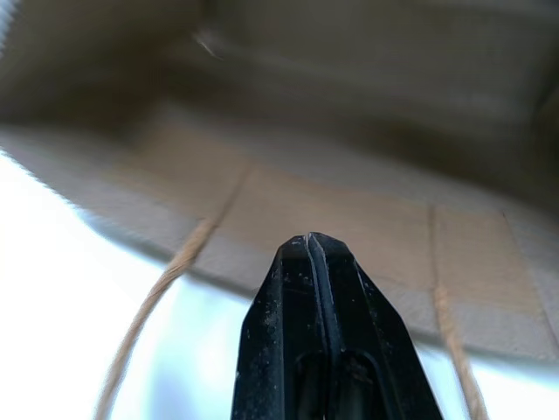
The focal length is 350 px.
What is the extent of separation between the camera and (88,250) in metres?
0.133

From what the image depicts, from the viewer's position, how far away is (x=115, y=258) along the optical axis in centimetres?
12.9

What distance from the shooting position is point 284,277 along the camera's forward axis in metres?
0.071

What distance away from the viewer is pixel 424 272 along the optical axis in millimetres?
123

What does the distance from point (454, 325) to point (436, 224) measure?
5.1cm

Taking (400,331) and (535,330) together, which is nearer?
(400,331)

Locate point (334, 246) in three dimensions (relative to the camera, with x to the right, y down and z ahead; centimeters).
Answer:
(1.4, 0.8, 7.8)

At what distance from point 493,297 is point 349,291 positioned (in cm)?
7.9

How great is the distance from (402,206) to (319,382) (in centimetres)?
11.2

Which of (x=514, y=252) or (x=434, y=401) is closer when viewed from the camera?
(x=434, y=401)

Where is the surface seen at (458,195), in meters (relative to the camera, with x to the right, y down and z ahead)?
(0.087, -0.007, 0.163)

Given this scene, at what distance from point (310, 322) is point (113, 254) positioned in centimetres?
9.5

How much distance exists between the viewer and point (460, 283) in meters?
0.120

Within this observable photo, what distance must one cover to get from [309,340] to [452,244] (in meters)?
0.100

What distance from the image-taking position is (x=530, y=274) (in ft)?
0.411

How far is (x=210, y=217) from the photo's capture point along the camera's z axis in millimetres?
132

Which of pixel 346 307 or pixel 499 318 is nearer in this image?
pixel 346 307

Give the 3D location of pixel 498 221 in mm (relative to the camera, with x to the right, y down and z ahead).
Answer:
(98, 5, 150)

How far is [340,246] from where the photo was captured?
0.079m

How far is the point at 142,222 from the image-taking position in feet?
0.409

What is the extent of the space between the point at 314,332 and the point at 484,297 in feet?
0.275
